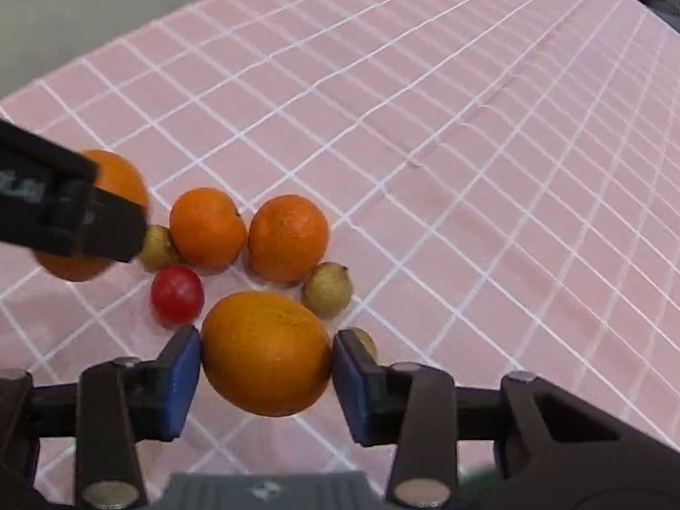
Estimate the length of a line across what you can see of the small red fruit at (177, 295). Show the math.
Real size ≈ 3.0 cm
Endpoints: (150, 302), (205, 289)
Apparent size = sqrt((205 - 150)^2 + (302 - 289)^2) = 57 px
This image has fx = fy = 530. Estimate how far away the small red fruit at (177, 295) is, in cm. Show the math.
Depth = focal length * real size / apparent size = 530 * 3.0 / 57 = 27.9 cm
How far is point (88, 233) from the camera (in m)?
0.119
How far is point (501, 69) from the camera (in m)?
0.467
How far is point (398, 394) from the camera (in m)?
0.097
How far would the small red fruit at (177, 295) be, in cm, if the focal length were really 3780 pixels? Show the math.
Depth = focal length * real size / apparent size = 3780 * 3.0 / 57 = 198.9 cm
